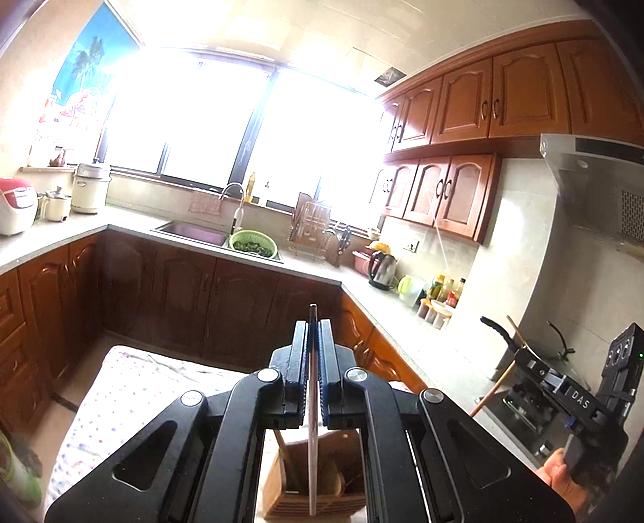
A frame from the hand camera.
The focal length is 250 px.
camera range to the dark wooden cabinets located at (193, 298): 1285mm
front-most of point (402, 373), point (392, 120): point (402, 373)
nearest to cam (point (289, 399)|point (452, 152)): point (289, 399)
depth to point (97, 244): 991mm
